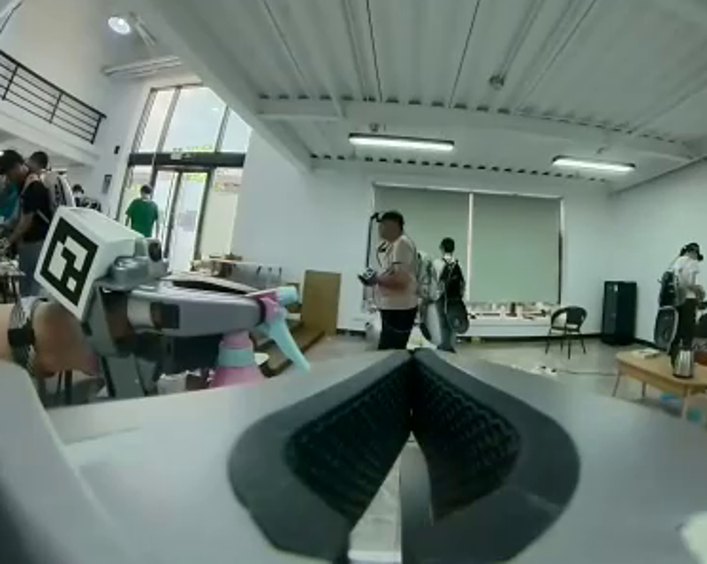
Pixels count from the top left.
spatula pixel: can't see any spatula
bottle in view: yes
